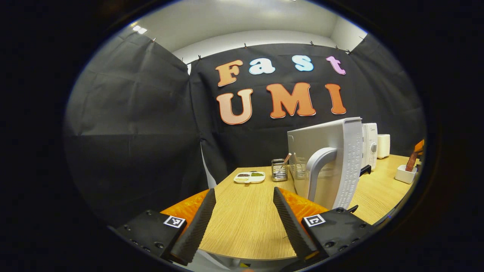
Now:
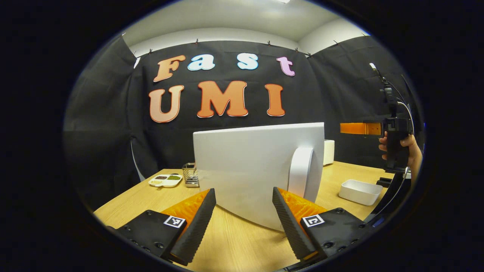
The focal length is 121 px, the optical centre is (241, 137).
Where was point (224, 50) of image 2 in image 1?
[277, 53]
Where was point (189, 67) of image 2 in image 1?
[250, 71]
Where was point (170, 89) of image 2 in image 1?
[239, 93]
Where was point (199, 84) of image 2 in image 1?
[267, 87]
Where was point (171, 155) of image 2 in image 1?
[243, 155]
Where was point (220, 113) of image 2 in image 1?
[291, 113]
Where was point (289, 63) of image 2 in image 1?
[338, 62]
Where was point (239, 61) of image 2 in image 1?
[295, 63]
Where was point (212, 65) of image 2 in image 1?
[272, 68]
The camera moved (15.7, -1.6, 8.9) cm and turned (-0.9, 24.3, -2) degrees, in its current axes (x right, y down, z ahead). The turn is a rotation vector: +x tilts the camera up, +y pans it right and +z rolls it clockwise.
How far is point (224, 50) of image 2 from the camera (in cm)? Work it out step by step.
Match in image 1: (277, 53)
Lens distortion: too large to triangulate
Depth ≈ 81.8 cm
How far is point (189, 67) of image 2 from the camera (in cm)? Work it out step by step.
Match in image 1: (250, 71)
Lens distortion: too large to triangulate
Depth ≈ 77.1 cm
